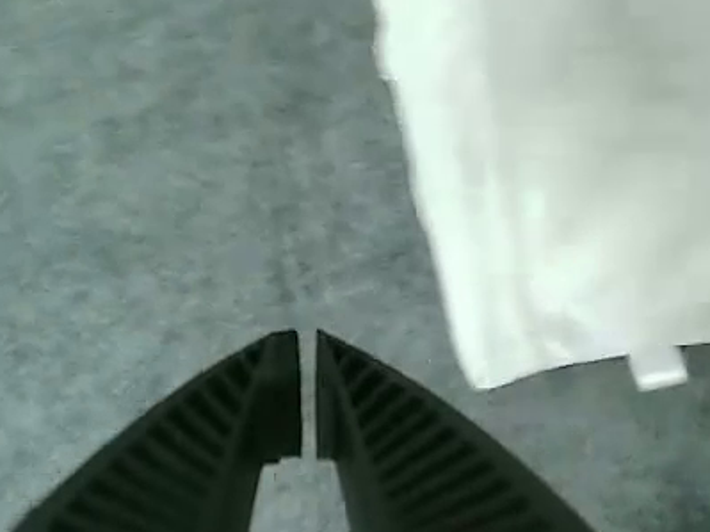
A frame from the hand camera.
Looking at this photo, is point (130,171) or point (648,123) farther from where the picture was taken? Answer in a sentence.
When point (130,171) and point (648,123) are compared by camera distance, the farther is point (130,171).
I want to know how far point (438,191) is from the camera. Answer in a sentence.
Looking through the camera, point (438,191) is about 10.5 inches away.
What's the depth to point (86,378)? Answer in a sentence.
Judging by eye, point (86,378) is 11.8 inches from the camera.
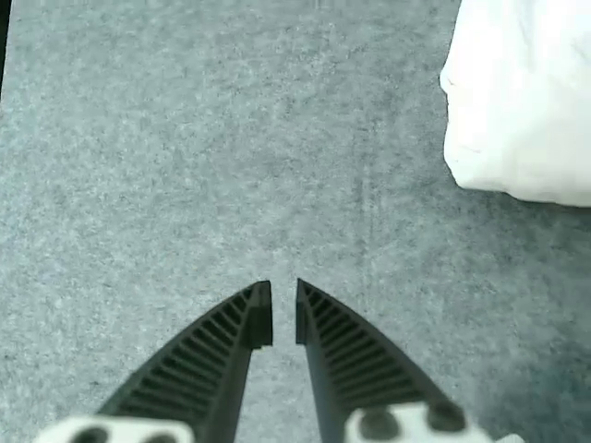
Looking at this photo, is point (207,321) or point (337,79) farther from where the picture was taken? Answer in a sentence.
When point (207,321) and point (337,79) are compared by camera distance, the farther is point (337,79).
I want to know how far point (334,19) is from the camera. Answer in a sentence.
Looking through the camera, point (334,19) is about 11.8 inches away.
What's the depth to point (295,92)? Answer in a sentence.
Judging by eye, point (295,92) is 12.0 inches from the camera.
